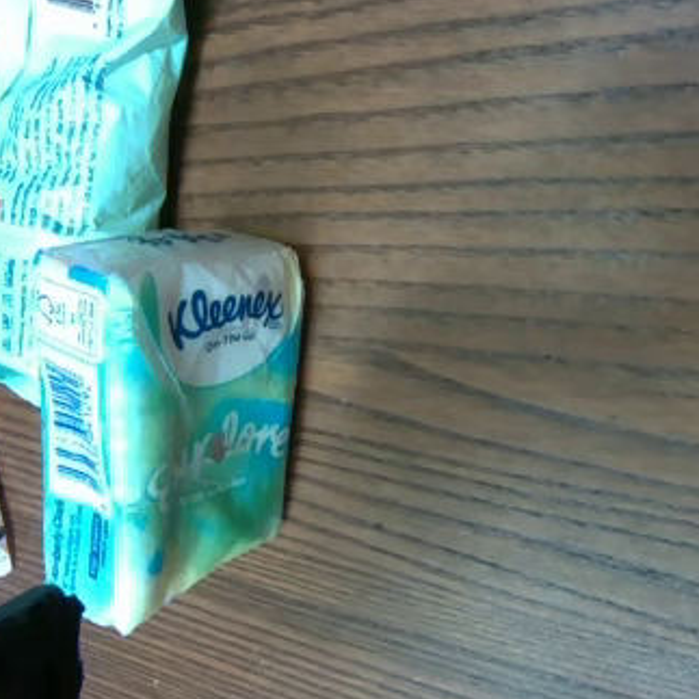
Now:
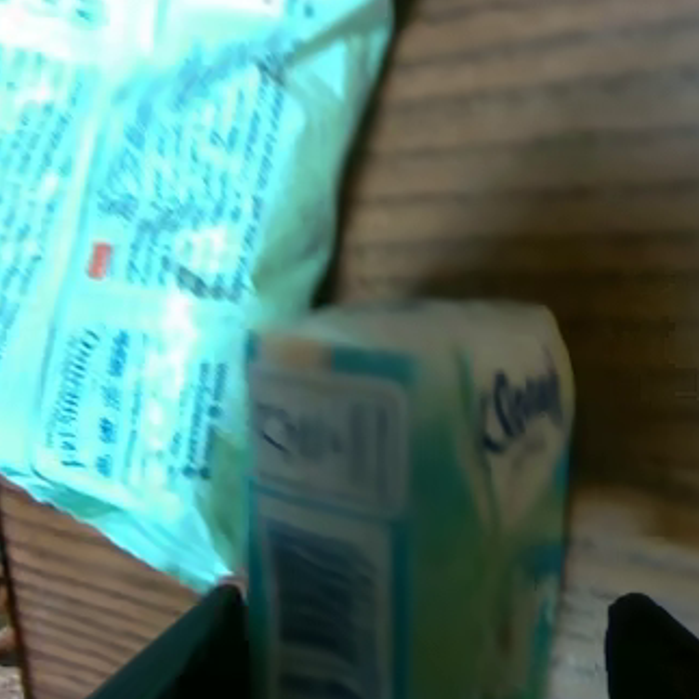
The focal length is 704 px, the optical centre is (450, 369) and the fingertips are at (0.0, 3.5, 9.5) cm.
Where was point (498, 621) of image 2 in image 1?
[207, 439]
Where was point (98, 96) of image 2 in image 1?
out of view
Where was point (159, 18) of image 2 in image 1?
[28, 37]
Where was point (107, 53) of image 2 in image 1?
out of view
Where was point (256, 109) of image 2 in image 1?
[85, 107]
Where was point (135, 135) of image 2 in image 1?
[12, 124]
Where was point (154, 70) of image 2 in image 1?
[26, 76]
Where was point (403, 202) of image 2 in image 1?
[215, 163]
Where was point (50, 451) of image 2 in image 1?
out of view
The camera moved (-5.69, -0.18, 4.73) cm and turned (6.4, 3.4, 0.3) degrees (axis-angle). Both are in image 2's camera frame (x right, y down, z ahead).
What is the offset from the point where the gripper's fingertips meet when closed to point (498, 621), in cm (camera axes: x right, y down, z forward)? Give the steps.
In image 1: (207, 439)
Lens distortion: small
Without the rotation = (207, 439) rotated by (-6.4, -3.4, -0.3) degrees = (155, 524)
Shift in x = 155 − 498 = -343 px
Pixels from centre = 155 − 450 = -295 px
Depth = (focal length × move right − pixels from centre × move ahead) / shift = (704 × (-5.69) − (-295) × 4.73) / (-343) = (-4005.76 − (-1395.35)) / (-343) = -2610.41 / (-343) = 7.6 cm
Right of the camera = (x − centre x) × depth / focal length = (498 − 450) × 7.6 / 704 = 0.5 cm
Down from the camera = (y − centre y) × depth / focal length = (621 − 369) × 7.6 / 704 = 2.7 cm
Offset = (right, down, depth) − fingertips = (0.5, 2.7, 7.6) − (0.0, 3.5, 9.5) = (0.5, -0.8, -1.9) cm
Between the fingers? maybe
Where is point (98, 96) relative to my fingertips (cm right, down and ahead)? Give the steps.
In image 1: out of view, so can't triangulate
Estimated depth ≈ 10.4 cm
Right of the camera = (x − centre x) × depth / focal length = (98 − 450) × 10.4 / 704 = -5.2 cm
Down from the camera = (y − centre y) × depth / focal length = (96 − 369) × 10.4 / 704 = -4.0 cm
Offset = (right, down, depth) − fingertips = (-5.2, -4.0, 10.4) − (0.0, 3.5, 9.5) = (-5.2, -7.5, 0.9) cm
Between the fingers? no
